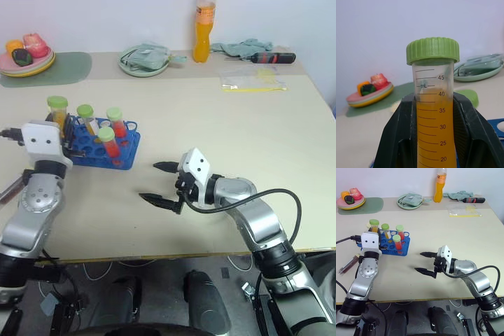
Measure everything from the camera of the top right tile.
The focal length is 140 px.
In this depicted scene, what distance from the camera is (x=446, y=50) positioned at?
0.076 m

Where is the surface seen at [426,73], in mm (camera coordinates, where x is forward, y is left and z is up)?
(81, -4, 6)

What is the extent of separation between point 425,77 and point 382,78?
21.23 inches

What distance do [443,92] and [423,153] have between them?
4.2 centimetres

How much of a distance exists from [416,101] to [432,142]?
27 mm

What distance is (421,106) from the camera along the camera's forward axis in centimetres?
8.5

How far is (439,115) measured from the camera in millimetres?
82

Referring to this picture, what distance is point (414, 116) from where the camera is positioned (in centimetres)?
7.2

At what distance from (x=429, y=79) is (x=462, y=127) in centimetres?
3.1

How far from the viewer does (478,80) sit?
0.455 m

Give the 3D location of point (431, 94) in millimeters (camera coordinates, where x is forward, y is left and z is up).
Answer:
(81, -7, -6)

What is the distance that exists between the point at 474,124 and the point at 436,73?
3.4 cm

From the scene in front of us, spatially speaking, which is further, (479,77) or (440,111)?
(479,77)

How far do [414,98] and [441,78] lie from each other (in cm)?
2.3

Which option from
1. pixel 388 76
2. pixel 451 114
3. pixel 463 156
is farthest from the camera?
pixel 388 76

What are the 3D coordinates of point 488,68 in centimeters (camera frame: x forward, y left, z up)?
(44.4, -21.9, 4.9)

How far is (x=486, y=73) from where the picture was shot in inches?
16.99

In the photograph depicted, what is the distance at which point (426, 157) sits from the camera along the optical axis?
0.087m

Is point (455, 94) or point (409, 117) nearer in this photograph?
point (409, 117)

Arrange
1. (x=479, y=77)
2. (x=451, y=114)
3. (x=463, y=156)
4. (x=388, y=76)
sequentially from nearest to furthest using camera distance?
(x=463, y=156) < (x=451, y=114) < (x=479, y=77) < (x=388, y=76)

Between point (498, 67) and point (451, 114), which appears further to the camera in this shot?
point (498, 67)

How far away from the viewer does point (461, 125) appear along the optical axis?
0.220ft

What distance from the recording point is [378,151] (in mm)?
58
